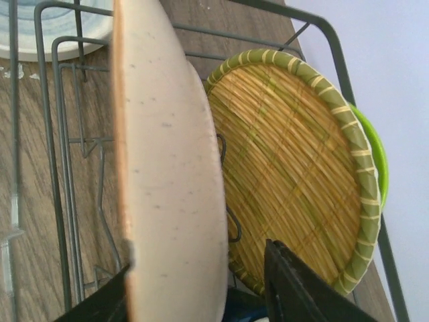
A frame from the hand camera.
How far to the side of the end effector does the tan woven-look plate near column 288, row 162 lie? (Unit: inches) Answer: The lateral shift required before the jaws line up with the tan woven-look plate near column 288, row 162 is 1.8 in right.
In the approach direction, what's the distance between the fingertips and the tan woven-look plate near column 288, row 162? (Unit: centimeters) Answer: Looking down the gripper's axis, the fingertips are behind the tan woven-look plate near column 288, row 162 by 7.8 cm.
